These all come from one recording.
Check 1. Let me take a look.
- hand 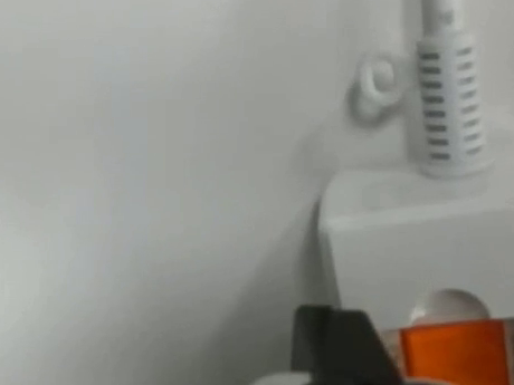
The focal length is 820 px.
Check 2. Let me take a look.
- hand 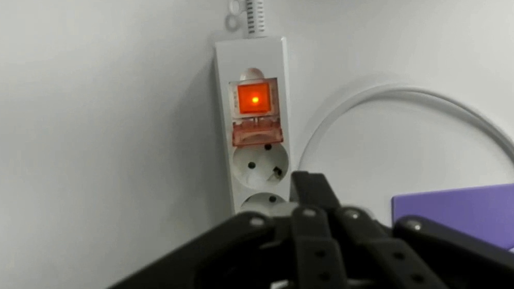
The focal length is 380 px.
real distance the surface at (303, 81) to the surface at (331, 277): 0.232 meters.
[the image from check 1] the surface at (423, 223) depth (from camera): 0.191 meters.
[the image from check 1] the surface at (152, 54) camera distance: 0.220 meters.
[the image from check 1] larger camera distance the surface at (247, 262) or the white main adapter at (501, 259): The surface at (247, 262).
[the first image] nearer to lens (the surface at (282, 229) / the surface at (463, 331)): The surface at (463, 331).
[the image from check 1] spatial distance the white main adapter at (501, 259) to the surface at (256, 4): 0.086 meters.
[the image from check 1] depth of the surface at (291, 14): 0.212 meters.
